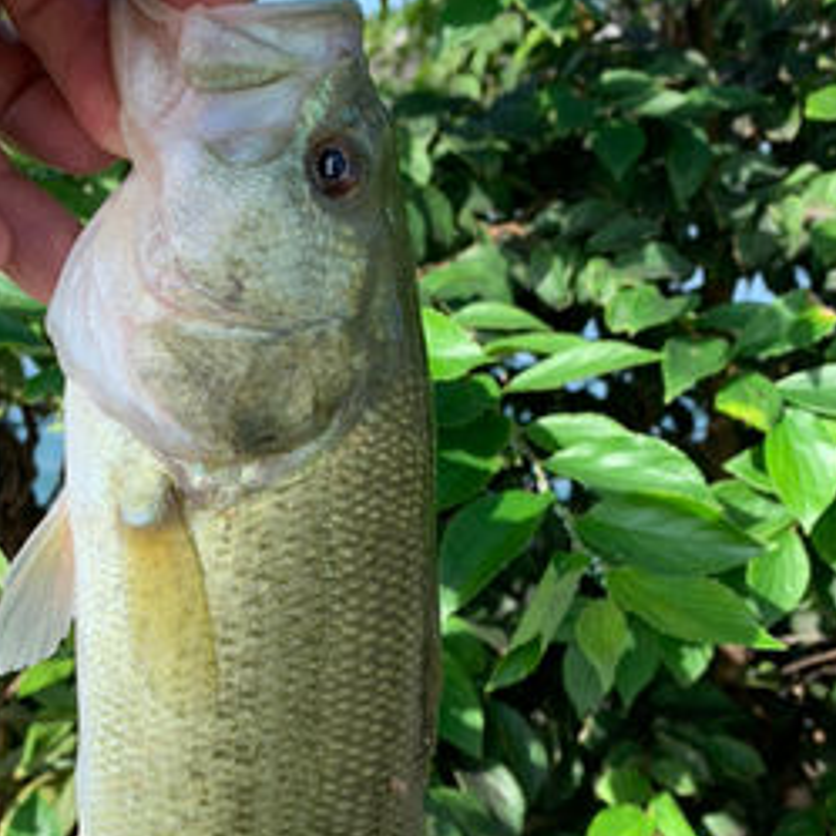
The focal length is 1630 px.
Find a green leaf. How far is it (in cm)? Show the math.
Position in the image: (666, 535)
Endpoints: (575, 522), (760, 552)
Size in pixels = √((760 − 575)² + (552 − 522)²) = 187 px
Physical size ≈ 6.0 cm
Depth = focal length × physical size ÷ size in pixels = 1630 × 6.0 ÷ 187 = 52.3 cm
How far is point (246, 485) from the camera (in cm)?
43.8
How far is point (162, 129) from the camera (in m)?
0.442
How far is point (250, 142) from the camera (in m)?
0.441
